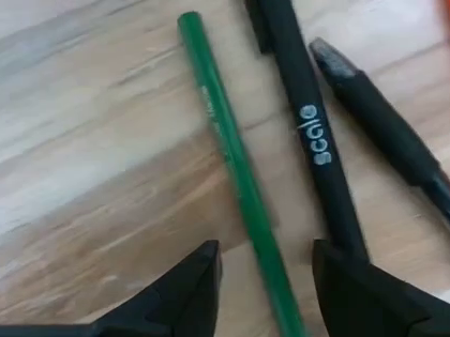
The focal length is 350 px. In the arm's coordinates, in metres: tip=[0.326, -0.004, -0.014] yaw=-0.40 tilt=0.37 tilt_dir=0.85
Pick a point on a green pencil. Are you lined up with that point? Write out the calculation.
Green pencil: pixel (255, 217)
Going straight down, the gripper lands at: (263, 256)
Offset right in the picture ≈ -0.003 m
Offset up in the picture ≈ 0.012 m
Picture right, in the arm's axes = (cos(yaw), sin(yaw)) = (cos(-0.40), sin(-0.40)) = (0.921, -0.389)
Picture up, in the arm's axes = (-sin(yaw), cos(yaw)) = (0.389, 0.921)
Move = offset right · picture right + offset up · picture up = -0.003 · (0.921, -0.389) + 0.012 · (0.389, 0.921) = (0.002, 0.012) m
New position = tip + move = (0.326, -0.004) + (0.002, 0.012) = (0.328, 0.008) m
Length of the move = √(0.002² + 0.012²) = 0.012 m
Lined up (within 0.02 m)? 0.012 < 0.02, so yes
